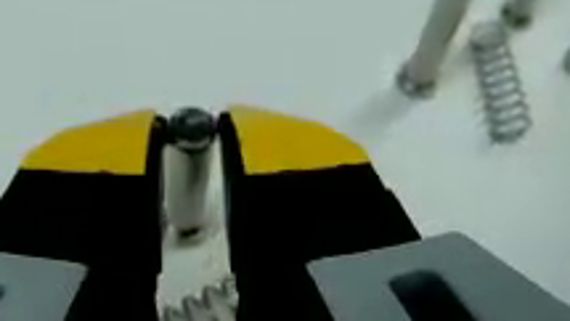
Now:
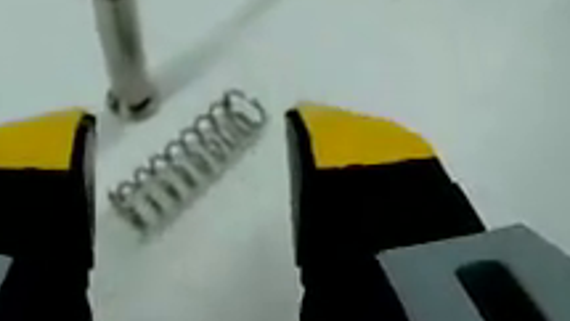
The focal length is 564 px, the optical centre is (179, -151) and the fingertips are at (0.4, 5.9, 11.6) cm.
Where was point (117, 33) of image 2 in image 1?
[187, 176]
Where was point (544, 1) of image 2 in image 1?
out of view
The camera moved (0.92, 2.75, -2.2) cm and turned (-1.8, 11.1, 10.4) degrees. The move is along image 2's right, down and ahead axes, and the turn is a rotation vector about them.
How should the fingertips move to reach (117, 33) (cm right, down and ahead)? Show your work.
Same point in image 1: (187, 176)
Lens distortion: too large to triangulate
Depth ~ 14.2 cm
Right of the camera ~ -1.6 cm
Down from the camera ~ 4.8 cm
Offset = (right, down, depth) - fingertips = (-1.6, 4.8, 14.2) - (0.4, 5.9, 11.6) = (-2.0, -1.1, 2.6) cm
Between the fingers? no
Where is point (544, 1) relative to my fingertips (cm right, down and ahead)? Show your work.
Same point in image 1: out of view, so can't triangulate
Depth ~ 18.9 cm
Right of the camera ~ 14.9 cm
Down from the camera ~ 6.2 cm
Offset = (right, down, depth) - fingertips = (14.9, 6.2, 18.9) - (0.4, 5.9, 11.6) = (14.5, 0.3, 7.3) cm
Between the fingers? no
